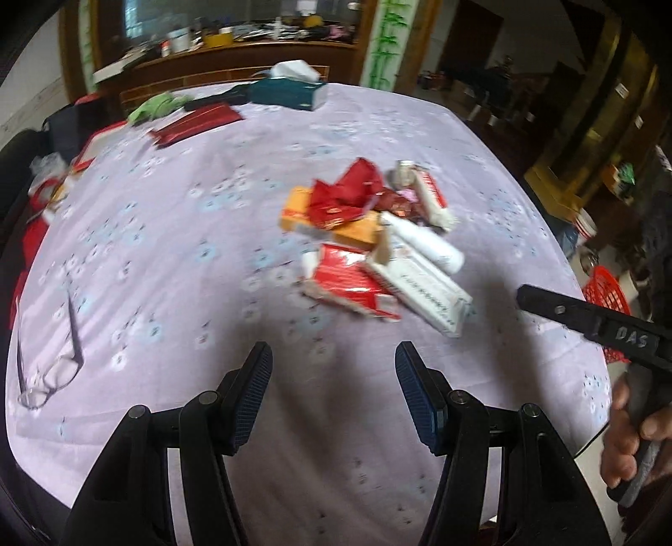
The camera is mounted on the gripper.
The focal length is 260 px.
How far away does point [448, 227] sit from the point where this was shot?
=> I'd say 28.4cm.
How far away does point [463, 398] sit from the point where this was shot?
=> I'd say 7.2cm.
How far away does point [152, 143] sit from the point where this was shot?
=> I'd say 33.2cm.
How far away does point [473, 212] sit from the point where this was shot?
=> I'd say 33.8cm.
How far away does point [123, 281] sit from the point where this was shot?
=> I'd say 20.6cm.
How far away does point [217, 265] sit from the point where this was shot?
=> I'd say 23.3cm.
